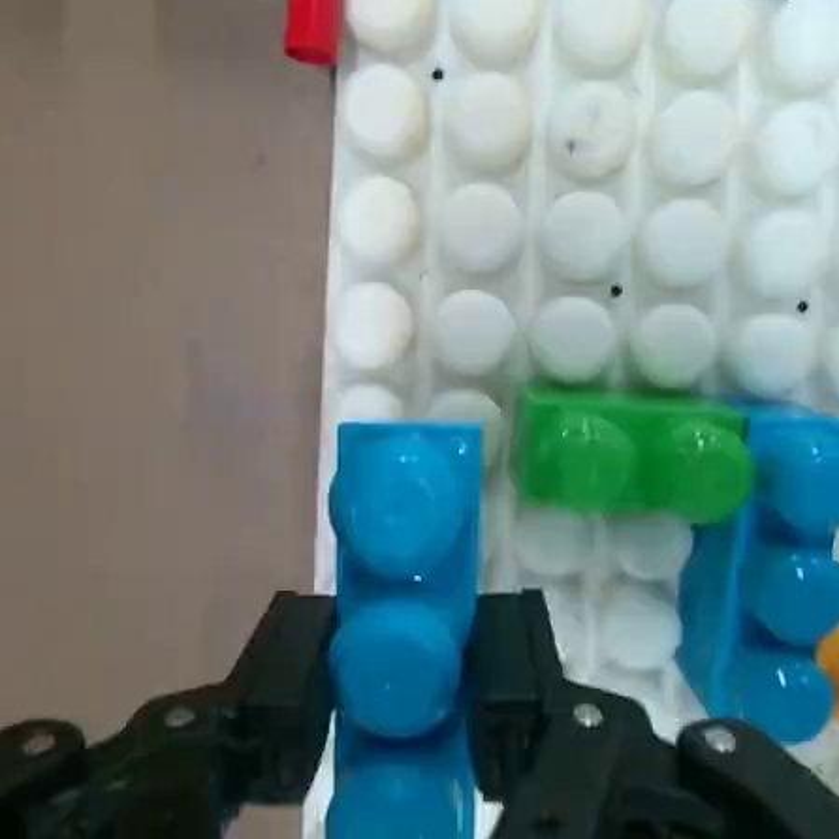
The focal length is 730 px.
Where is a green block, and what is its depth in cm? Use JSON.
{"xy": [593, 452], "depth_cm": 19.0}
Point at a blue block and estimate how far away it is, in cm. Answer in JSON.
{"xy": [764, 593], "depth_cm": 20.0}
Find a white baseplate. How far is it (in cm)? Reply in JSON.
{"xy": [791, 236], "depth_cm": 22.0}
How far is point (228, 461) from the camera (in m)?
0.264
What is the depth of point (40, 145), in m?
0.247
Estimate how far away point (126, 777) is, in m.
0.088
